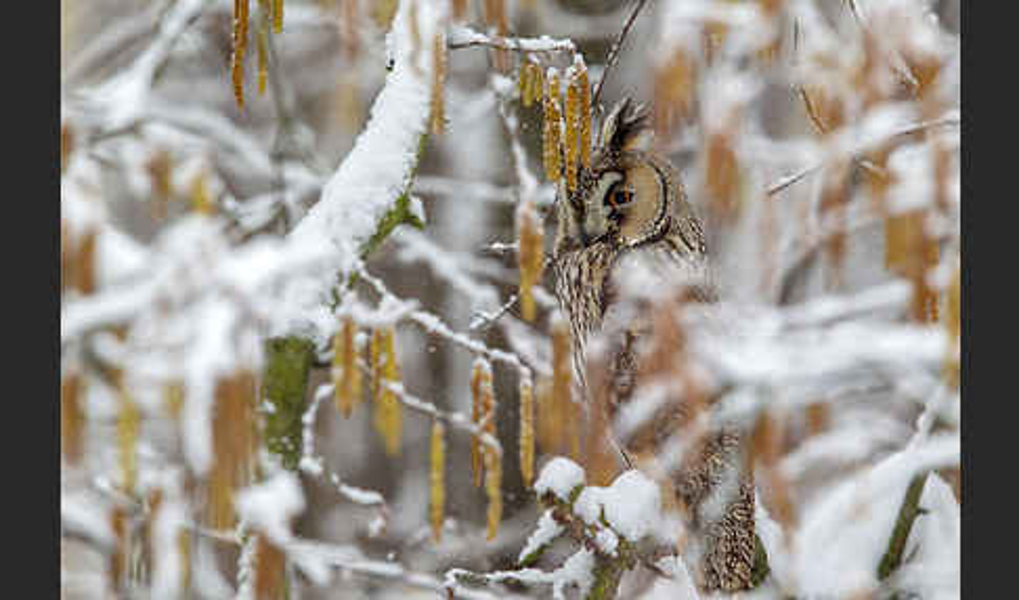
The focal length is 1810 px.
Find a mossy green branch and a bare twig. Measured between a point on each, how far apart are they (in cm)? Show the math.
Mossy green branch: at (300, 349), depth ~ 120.0 cm
Bare twig: at (860, 150), depth ~ 110.4 cm
Difference in the image plane ~ 37.4 cm
Depth difference = 120.0 - 110.4 = 9.6 cm
Distance = sqrt(difference in the image plane**2 + depth difference**2) = sqrt(37.4**2 + 9.6**2) = 38.6 cm
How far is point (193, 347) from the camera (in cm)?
102.1
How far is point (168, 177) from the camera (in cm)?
111.5
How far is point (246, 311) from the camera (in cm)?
103.8
